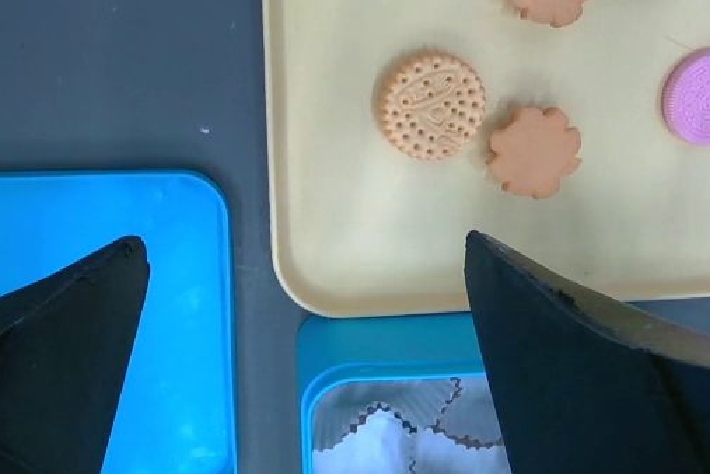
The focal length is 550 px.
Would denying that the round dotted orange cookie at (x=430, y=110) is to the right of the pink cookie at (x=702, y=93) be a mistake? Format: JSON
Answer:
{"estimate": "no"}
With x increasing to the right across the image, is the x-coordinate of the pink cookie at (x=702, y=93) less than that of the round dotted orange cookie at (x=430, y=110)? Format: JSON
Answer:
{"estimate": "no"}
